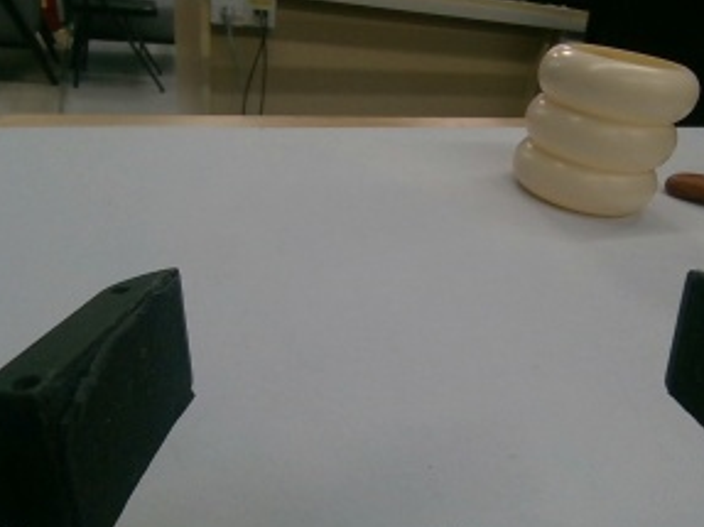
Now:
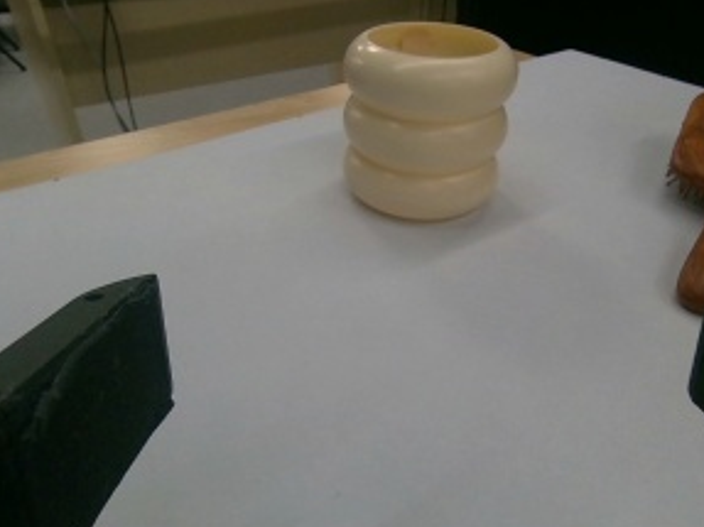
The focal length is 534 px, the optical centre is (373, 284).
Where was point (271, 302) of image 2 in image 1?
[450, 239]
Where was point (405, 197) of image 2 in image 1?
[571, 187]
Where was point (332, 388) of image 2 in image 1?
[512, 304]
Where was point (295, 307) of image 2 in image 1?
[472, 247]
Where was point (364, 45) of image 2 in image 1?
[560, 51]
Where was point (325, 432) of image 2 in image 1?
[510, 331]
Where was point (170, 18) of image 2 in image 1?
[313, 60]
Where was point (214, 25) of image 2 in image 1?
[349, 73]
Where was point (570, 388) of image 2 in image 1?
out of view
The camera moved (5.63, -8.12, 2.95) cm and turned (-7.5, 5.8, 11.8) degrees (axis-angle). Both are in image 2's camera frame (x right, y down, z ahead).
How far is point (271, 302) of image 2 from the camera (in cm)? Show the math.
In image 1: (450, 239)
Lens distortion: small
With the camera's turn undone = (450, 239) rotated by (7.5, -5.8, -11.8) degrees = (379, 159)
Parallax in y = 159 - 302 = -143 px
Pixels from centre = 159 - 284 = -125 px
Depth = (focal length * move down - pixels from centre * move ahead) / parallax = (534 * (-8.12) - (-125) * 2.95) / (-143) = (-4336.08 - (-368.75)) / (-143) = -3967.33 / (-143) = 27.7 cm
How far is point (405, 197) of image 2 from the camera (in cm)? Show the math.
In image 1: (571, 187)
Lens distortion: small
With the camera's turn undone = (571, 187) rotated by (7.5, -5.8, -11.8) degrees = (487, 83)
Parallax in y = 83 - 197 = -114 px
Pixels from centre = 83 - 284 = -201 px
Depth = (focal length * move down - pixels from centre * move ahead) / parallax = (534 * (-8.12) - (-201) * 2.95) / (-114) = (-4336.08 - (-592.95)) / (-114) = -3743.13 / (-114) = 32.8 cm
